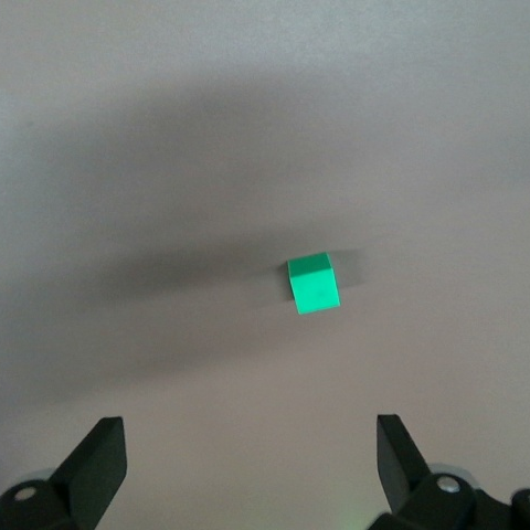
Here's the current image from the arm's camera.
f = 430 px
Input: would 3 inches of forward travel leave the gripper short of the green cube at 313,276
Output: yes
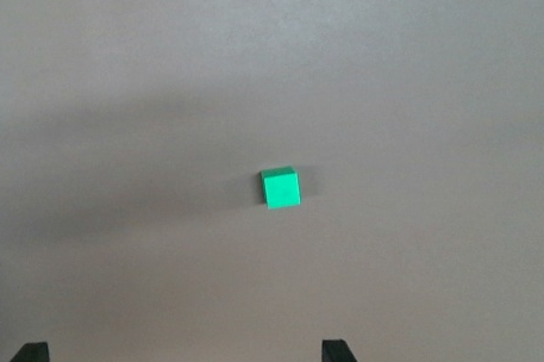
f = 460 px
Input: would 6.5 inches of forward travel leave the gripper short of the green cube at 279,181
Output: yes
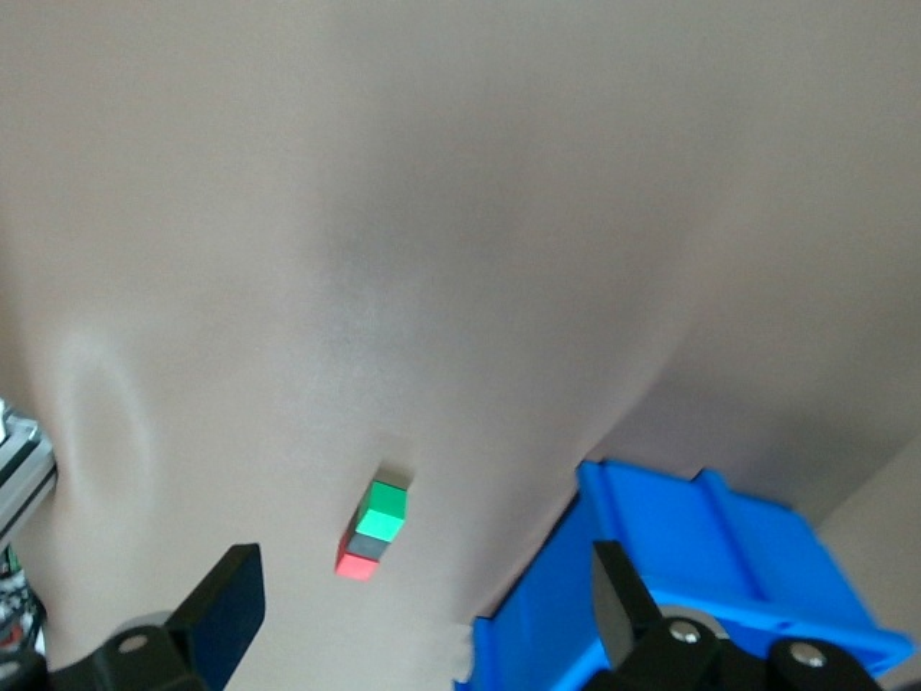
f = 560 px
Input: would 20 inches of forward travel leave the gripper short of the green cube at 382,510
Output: no
